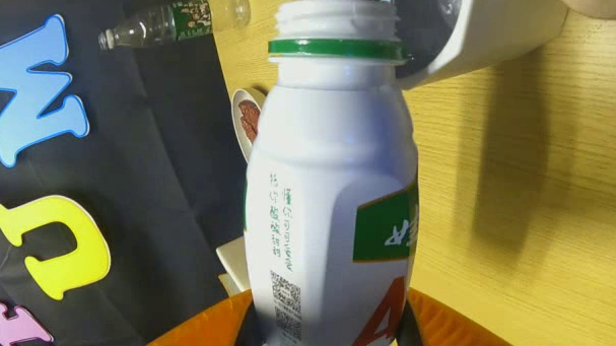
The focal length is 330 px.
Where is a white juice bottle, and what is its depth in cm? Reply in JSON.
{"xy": [332, 158], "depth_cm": 8.1}
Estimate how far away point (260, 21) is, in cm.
42.3
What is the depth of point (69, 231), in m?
0.594
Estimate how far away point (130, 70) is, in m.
0.628
